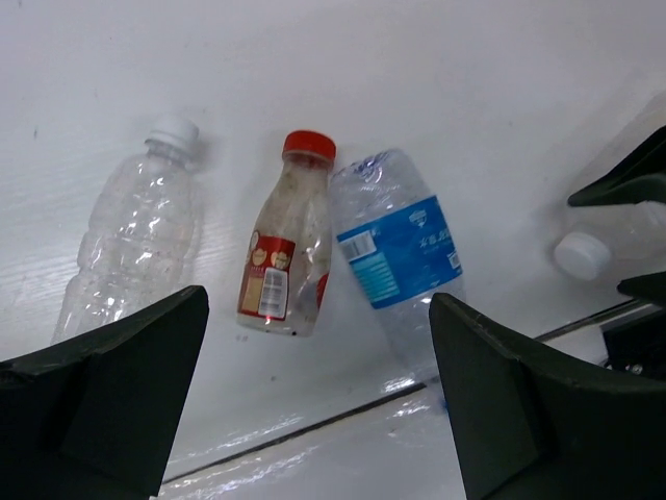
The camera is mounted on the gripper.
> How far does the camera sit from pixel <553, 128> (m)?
0.389 m
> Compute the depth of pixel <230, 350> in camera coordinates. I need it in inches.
12.4 in
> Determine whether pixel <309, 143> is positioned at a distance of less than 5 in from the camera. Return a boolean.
false
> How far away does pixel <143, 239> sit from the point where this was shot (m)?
0.305 m
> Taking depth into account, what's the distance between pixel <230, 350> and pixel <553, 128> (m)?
0.357 m
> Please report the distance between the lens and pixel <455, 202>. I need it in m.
0.362 m
